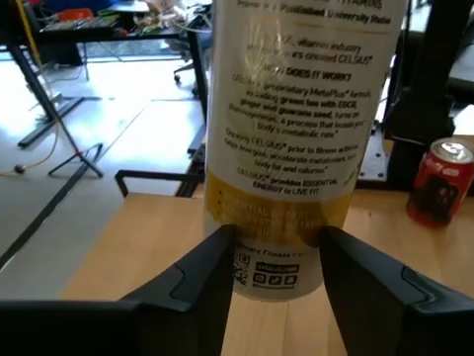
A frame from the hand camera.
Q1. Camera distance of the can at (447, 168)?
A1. ~0.396 m.

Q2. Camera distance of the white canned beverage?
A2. ~0.081 m.

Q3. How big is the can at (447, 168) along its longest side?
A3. ~0.127 m.

